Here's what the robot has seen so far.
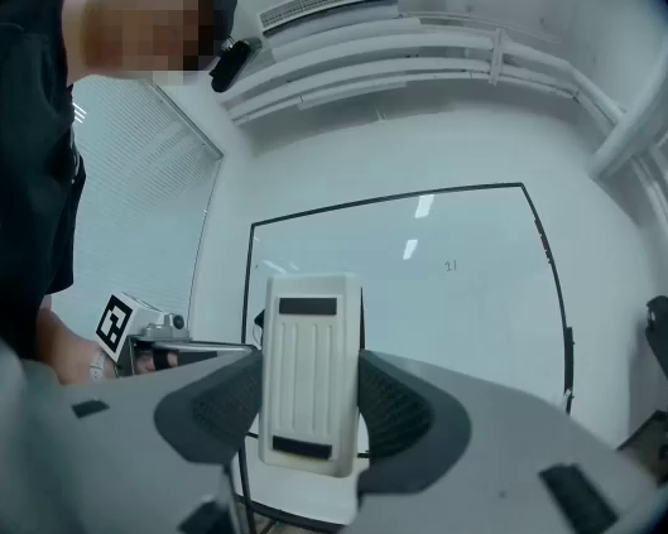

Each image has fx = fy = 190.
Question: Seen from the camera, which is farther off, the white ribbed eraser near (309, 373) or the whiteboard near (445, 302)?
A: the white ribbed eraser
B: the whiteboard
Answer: B

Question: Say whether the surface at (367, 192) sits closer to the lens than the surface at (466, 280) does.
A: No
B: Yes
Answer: A

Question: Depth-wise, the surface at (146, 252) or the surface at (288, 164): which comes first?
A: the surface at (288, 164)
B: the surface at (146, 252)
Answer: B

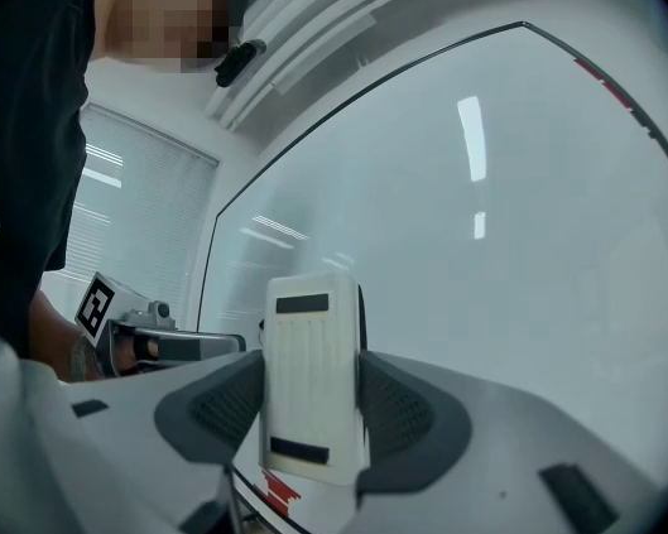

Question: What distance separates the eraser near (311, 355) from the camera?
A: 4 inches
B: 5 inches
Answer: A

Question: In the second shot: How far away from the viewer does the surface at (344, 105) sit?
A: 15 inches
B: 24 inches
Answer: A

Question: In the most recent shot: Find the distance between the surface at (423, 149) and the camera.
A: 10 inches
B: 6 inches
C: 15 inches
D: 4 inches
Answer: A

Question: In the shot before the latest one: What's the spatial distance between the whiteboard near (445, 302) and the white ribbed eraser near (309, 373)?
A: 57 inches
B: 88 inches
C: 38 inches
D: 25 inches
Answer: D

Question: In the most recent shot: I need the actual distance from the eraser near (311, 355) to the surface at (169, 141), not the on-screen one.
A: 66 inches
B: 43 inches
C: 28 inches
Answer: A

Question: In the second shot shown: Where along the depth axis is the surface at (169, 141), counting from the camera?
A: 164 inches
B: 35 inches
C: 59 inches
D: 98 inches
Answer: B

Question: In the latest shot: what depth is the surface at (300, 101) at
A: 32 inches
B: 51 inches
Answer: B

